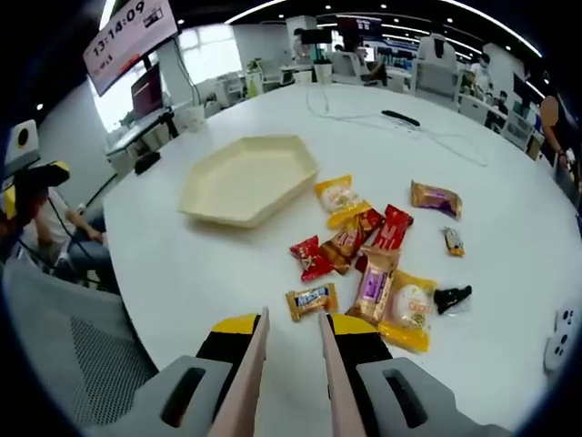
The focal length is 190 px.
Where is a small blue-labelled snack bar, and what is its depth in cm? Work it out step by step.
Position in the image: (312, 299)
Opposite edges: (289, 307), (337, 297)
Size in the image = sqrt((337 - 289)**2 + (307 - 297)**2) = 49 px
True size ~ 4.1 cm
Distance = focal length * true size / size in the image = 190 * 4.1 / 49 = 15.9 cm
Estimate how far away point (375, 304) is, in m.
0.134
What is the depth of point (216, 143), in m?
0.424
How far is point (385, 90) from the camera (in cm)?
69.9
